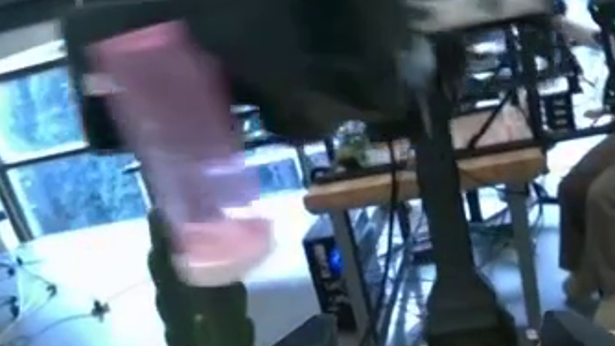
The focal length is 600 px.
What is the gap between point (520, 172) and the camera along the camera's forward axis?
6.509 ft

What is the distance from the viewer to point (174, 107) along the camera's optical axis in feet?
0.45

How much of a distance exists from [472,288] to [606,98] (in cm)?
201.3

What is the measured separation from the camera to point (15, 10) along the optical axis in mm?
4707

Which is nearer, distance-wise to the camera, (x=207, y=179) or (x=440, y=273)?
(x=207, y=179)

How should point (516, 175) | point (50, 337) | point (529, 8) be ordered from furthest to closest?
point (50, 337) > point (516, 175) > point (529, 8)

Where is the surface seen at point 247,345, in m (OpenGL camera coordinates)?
(-0.044, -0.128, -0.440)

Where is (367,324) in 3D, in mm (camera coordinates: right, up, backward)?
(230, -579, -2220)

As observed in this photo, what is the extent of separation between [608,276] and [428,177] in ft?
6.84

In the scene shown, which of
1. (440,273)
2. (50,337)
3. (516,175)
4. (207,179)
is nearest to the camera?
(207,179)

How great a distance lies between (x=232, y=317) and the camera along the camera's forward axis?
0.43 meters

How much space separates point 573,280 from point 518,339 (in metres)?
2.09

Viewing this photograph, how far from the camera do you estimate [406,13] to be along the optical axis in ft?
0.60

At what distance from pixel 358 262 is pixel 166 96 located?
83.02 inches

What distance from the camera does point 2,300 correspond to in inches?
165.85

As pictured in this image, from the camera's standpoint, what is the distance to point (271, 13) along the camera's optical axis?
0.15 m

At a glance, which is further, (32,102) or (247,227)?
(32,102)

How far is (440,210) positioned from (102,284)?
4380 millimetres

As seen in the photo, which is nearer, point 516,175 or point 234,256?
point 234,256

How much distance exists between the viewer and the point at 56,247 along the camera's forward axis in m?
5.24

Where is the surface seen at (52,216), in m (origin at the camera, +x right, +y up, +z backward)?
(-2.044, -0.368, -5.103)

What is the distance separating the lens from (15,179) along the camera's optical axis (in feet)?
16.60
